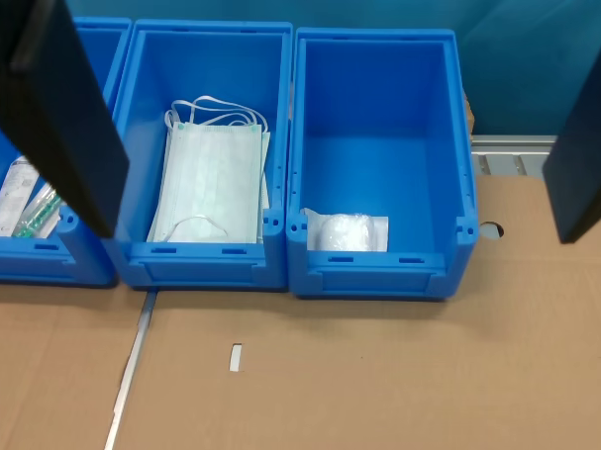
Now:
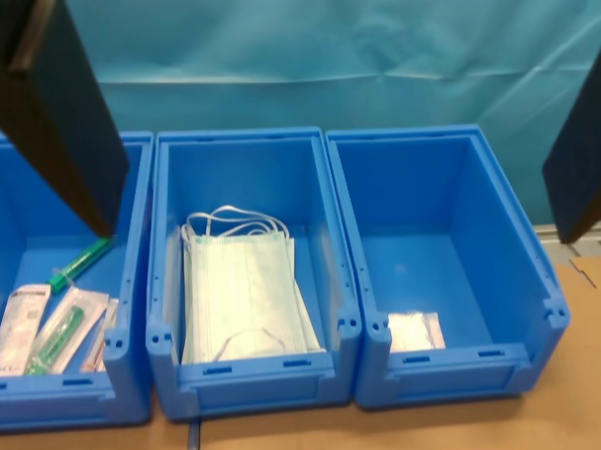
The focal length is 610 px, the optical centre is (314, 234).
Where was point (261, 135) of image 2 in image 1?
[234, 30]
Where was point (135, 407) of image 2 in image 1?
[97, 273]
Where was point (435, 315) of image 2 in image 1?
[385, 218]
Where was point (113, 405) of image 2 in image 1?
[76, 269]
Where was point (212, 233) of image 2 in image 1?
[195, 121]
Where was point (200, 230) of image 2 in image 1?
[185, 117]
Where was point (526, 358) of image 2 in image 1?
[442, 268]
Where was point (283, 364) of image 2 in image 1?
[222, 251]
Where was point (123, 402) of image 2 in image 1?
[84, 267]
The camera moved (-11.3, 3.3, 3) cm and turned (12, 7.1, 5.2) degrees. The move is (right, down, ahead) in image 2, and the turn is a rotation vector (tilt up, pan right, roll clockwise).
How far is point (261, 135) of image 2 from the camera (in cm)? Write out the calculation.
Match in image 1: (234, 30)
Lens distortion: small
With the camera's turn undone = (234, 30) rotated by (-12, -7.1, -5.2) degrees = (148, 172)
Shift in x = 148 - 261 = -113 px
Pixels from centre = 148 - 314 = -166 px
Depth = (focal length × move right - pixels from centre × move ahead) / shift = (610 × (-11.3) - (-166) × 3) / (-113) = (-6893 - (-498)) / (-113) = -6395 / (-113) = 56.6 cm
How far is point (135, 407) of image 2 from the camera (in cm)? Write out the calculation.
Match in image 1: (97, 273)
Lens distortion: small
With the camera's turn undone = (97, 273) rotated by (-12, -7.1, -5.2) degrees = (7, 436)
Shift in x = 7 - 135 = -128 px
Pixels from centre = 7 - 314 = -307 px
Depth = (focal length × move right - pixels from centre × move ahead) / shift = (610 × (-11.3) - (-307) × 3) / (-128) = (-6893 - (-921)) / (-128) = -5972 / (-128) = 46.7 cm
